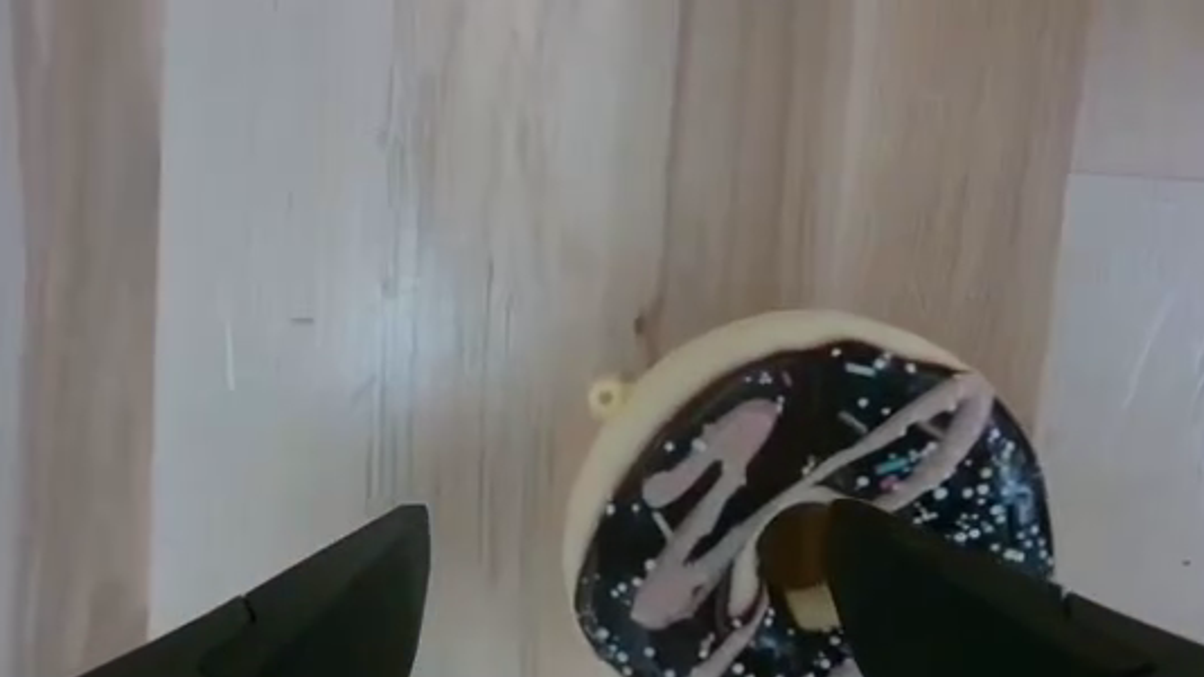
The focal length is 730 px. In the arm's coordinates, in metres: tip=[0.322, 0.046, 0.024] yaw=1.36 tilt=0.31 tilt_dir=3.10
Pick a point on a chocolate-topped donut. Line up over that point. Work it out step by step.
Chocolate-topped donut: pixel (844, 418)
Going straight down, the gripper lands at: (636, 521)
Error right in the image: about 0.032 m
Error up in the image: about 0.016 m
Image right, in the arm's axes = (cos(yaw), sin(yaw)) = (cos(1.36), sin(1.36)) = (0.209, 0.978)
Image up, in the arm's axes = (-sin(yaw), cos(yaw)) = (-0.978, 0.209)
Move = error right * image right + error up * image up = 0.032 * (0.209, 0.978) + 0.016 * (-0.978, 0.209) = (-0.009, 0.035) m
Goal = tip + move = (0.322, 0.046) + (-0.009, 0.035) = (0.313, 0.081) m
Length of the move = sqrt((-0.009)^2 + 0.035^2) = 0.036 m
Lined up before the move (within 0.02 m)? 0.036 >= 0.02, so no
